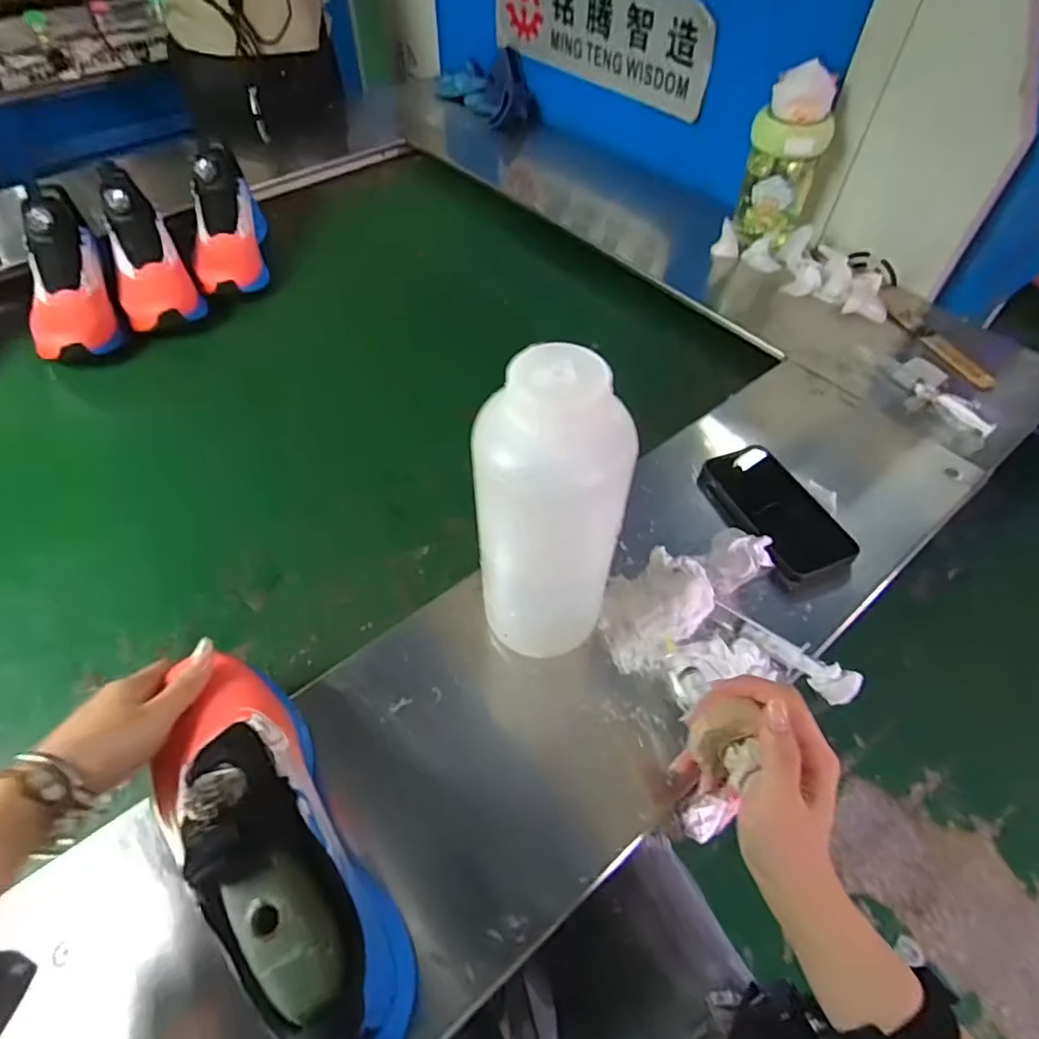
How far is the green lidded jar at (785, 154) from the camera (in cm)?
77.8
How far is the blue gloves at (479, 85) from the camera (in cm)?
113.3
